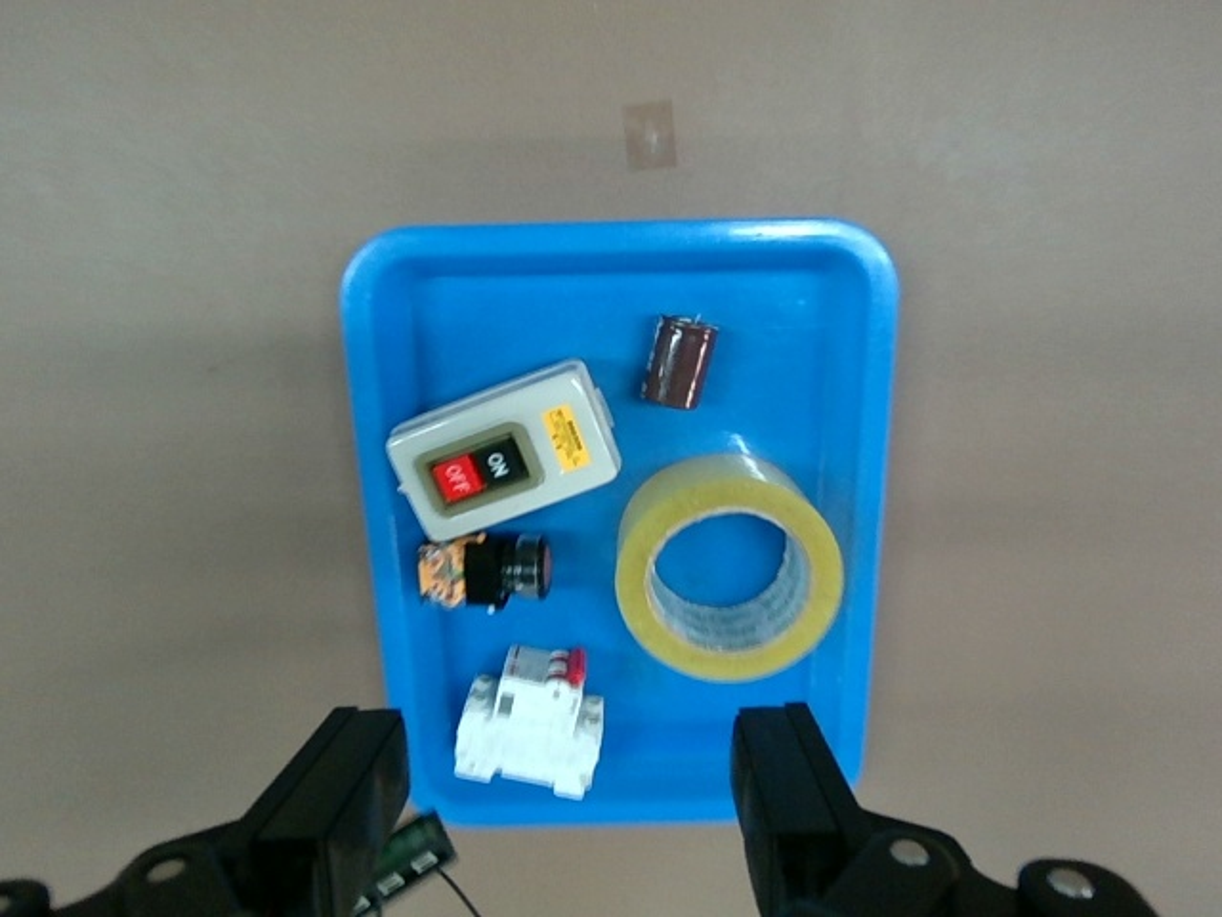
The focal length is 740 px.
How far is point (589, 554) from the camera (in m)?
0.416
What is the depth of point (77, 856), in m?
0.468
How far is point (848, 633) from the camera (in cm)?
39.9
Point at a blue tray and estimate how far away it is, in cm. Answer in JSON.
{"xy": [455, 310], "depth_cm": 37.6}
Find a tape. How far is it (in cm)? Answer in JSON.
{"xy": [745, 640], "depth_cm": 38.8}
